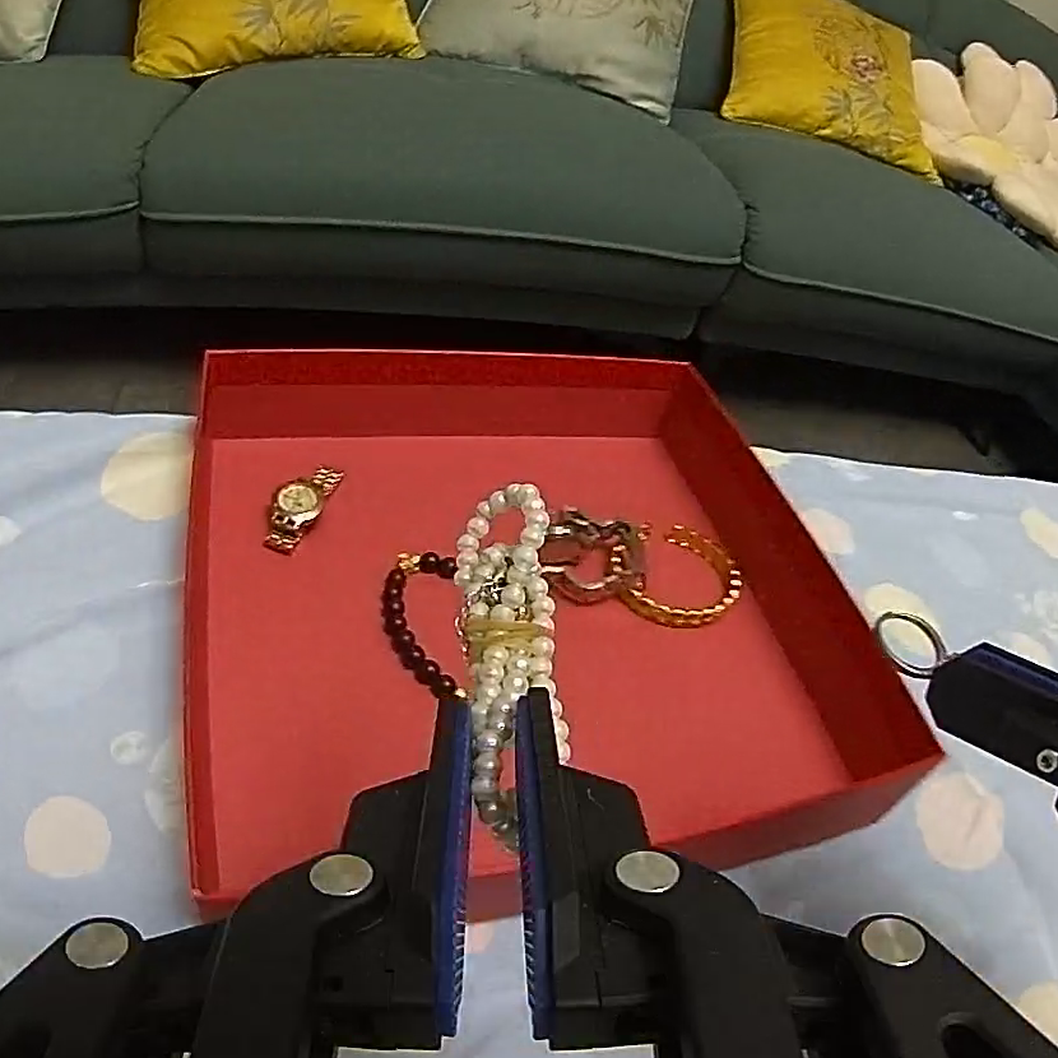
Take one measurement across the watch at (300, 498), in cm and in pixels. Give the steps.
Physical size: about 3.7 cm
Opposite edges: (273, 548), (316, 471)
Apparent size = sqrt((316 - 273)^2 + (548 - 471)^2) = 88 px
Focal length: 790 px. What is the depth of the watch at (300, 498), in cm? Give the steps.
Depth = focal length * physical size / apparent size = 790 * 3.7 / 88 = 33.2 cm
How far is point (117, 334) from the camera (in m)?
1.059
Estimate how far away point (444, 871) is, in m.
0.081
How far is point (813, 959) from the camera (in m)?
0.068
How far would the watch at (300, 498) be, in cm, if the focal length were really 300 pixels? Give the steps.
Depth = focal length * physical size / apparent size = 300 * 3.7 / 88 = 12.6 cm
